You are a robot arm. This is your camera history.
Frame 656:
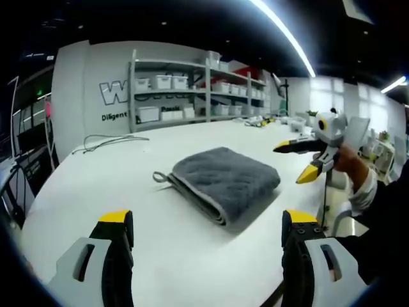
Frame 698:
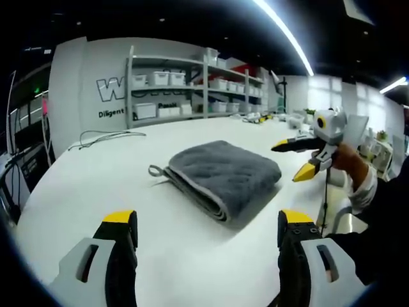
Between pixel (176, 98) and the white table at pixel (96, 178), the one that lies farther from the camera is pixel (176, 98).
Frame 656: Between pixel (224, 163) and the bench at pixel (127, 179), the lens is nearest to pixel (224, 163).
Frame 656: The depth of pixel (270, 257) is 0.125 m.
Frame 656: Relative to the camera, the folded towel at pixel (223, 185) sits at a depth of 0.207 m.
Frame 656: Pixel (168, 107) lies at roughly 2.843 m from the camera.
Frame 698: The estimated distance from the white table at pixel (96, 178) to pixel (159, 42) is 3.254 m.
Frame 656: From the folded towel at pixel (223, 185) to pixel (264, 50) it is 4.296 m.
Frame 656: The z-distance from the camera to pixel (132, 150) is 0.570 m.
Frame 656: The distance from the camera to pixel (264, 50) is 2.812 m.
